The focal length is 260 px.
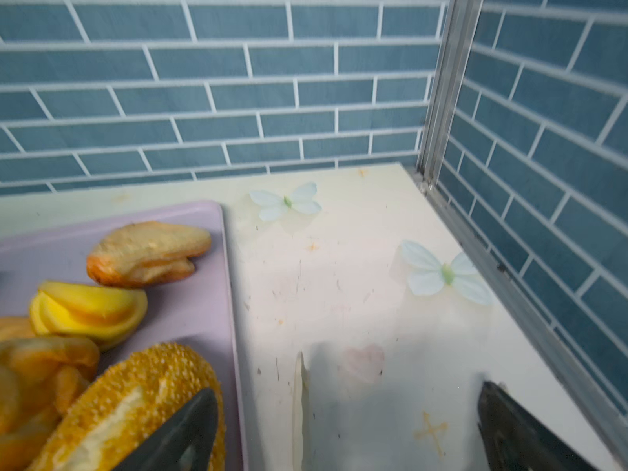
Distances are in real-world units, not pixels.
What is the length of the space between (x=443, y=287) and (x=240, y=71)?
1.258ft

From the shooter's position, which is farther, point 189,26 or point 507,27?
point 189,26

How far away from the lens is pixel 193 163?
47.3cm

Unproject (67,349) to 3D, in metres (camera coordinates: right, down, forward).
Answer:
(-0.155, 0.068, 0.184)

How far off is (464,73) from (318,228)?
31.4cm

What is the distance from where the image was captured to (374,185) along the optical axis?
42.8 centimetres

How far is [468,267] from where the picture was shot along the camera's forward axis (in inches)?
11.28

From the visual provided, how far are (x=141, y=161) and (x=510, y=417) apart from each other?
538 mm

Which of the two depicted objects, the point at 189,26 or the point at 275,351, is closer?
the point at 275,351

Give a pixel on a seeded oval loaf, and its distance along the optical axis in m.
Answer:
(135, 391), 0.162 m

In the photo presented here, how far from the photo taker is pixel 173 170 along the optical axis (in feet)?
1.566

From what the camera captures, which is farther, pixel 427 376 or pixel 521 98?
pixel 521 98

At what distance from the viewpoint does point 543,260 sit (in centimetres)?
27.5

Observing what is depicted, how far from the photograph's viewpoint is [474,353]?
21.7 cm

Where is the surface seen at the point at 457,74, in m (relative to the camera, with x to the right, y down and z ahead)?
(0.221, -0.229, 0.393)

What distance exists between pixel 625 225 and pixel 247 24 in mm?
460

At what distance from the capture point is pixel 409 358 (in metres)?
0.219

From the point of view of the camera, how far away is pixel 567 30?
0.233m
